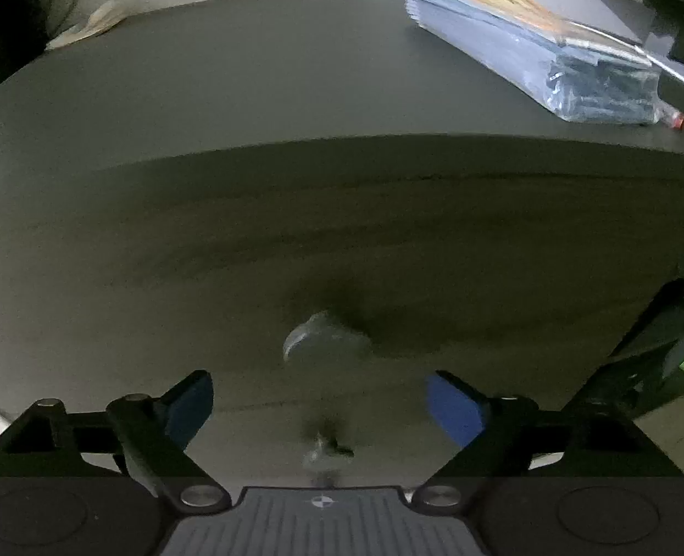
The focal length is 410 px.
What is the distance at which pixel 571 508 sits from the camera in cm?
5.1

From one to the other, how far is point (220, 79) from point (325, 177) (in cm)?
9.9

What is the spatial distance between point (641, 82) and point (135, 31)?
45.4 centimetres

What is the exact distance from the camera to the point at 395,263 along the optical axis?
20.2 centimetres

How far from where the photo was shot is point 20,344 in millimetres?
200

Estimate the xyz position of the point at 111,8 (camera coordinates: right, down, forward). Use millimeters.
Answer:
(-297, -355, 387)

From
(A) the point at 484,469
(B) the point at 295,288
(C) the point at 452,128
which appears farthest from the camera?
(B) the point at 295,288

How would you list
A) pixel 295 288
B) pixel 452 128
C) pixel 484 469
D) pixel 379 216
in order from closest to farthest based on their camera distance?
pixel 484 469, pixel 452 128, pixel 379 216, pixel 295 288

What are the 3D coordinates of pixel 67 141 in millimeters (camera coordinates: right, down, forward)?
(-130, -66, 156)

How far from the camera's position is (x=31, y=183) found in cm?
13.3

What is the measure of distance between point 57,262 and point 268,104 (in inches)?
4.98

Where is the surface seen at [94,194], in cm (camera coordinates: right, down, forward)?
(-10.0, -3.4, 14.2)

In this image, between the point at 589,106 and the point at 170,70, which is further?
the point at 170,70

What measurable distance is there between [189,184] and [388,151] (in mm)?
79

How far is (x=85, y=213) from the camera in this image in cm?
14.8

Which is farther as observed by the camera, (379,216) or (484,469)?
(379,216)

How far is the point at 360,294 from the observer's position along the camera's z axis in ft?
0.702

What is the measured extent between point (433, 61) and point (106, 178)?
197 millimetres

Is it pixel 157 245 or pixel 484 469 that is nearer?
pixel 484 469

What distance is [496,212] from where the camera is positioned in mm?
187

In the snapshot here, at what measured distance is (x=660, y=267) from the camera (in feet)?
0.825

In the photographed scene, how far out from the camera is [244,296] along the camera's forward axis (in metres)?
0.203

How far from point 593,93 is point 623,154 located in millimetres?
36
